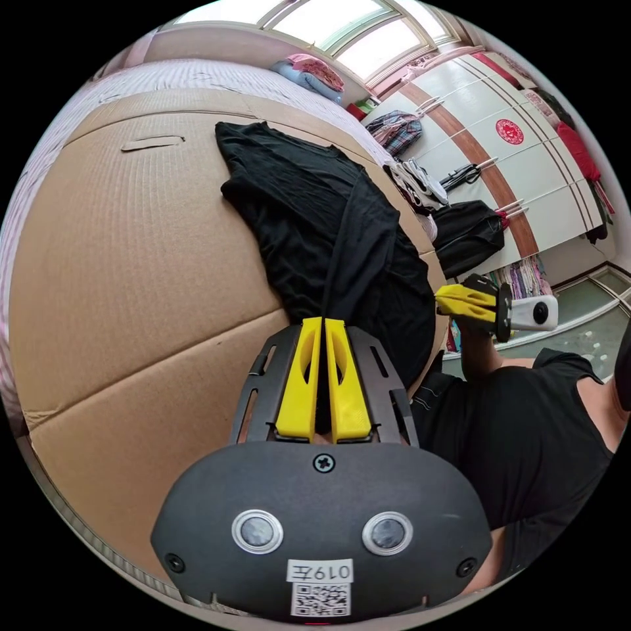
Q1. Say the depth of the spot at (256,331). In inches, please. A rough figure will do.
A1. Its depth is about 7 in.

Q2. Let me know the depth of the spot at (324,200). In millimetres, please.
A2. The depth is 302 mm.

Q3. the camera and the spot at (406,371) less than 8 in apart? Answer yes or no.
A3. No

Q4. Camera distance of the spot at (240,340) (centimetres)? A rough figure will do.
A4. I'd estimate 17 cm.

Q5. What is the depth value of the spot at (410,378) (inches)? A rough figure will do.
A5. 13 in or so.

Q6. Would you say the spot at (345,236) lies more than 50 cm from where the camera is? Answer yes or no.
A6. No

